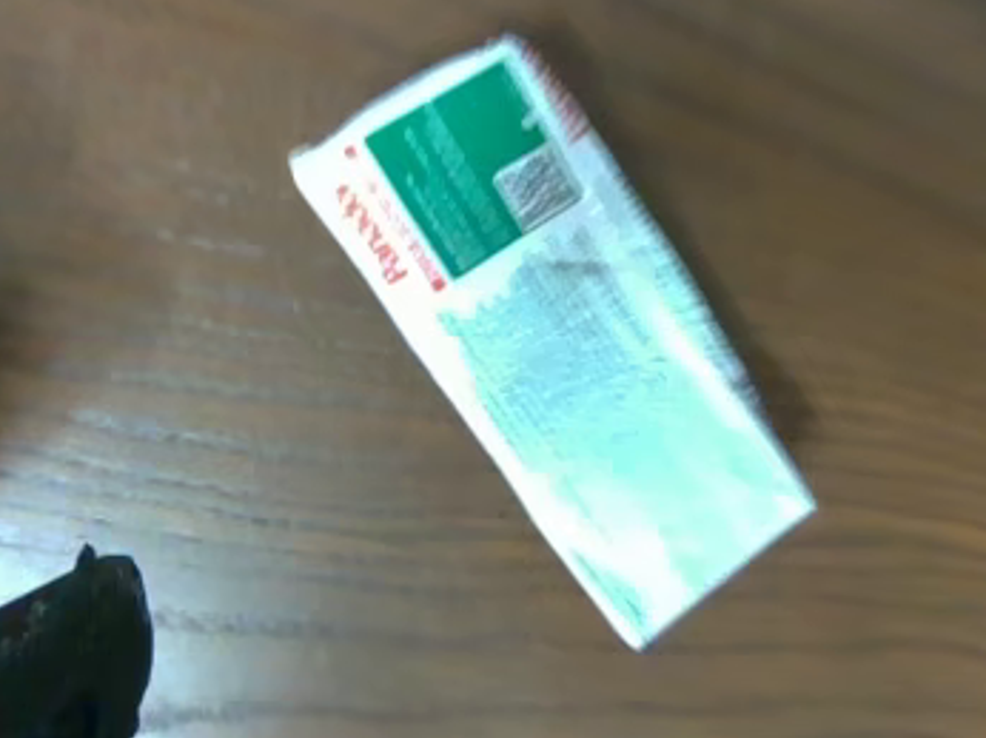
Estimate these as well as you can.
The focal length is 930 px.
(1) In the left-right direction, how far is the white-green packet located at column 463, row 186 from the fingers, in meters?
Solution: Left 0.029 m.
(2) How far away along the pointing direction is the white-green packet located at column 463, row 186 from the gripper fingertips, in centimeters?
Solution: 10.9 cm.
